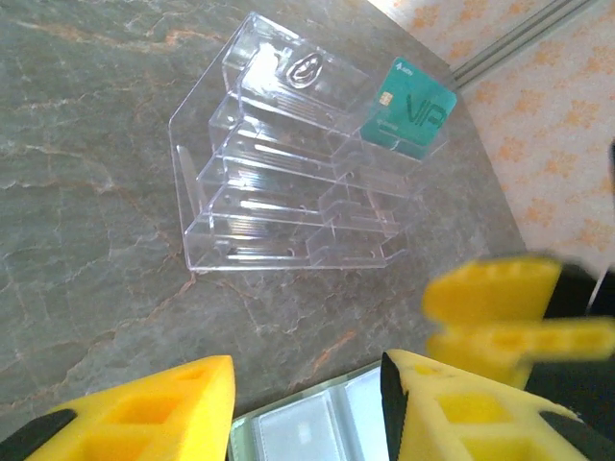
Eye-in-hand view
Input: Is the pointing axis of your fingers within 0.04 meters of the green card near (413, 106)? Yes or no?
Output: no
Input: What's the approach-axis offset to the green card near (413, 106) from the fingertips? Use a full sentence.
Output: Looking down the gripper's axis, the fingertips are behind the green card near (413, 106) by 22.1 centimeters.
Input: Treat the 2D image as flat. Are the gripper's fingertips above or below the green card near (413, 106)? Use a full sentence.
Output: The gripper's fingertips appear below the green card near (413, 106) in the 2D image.
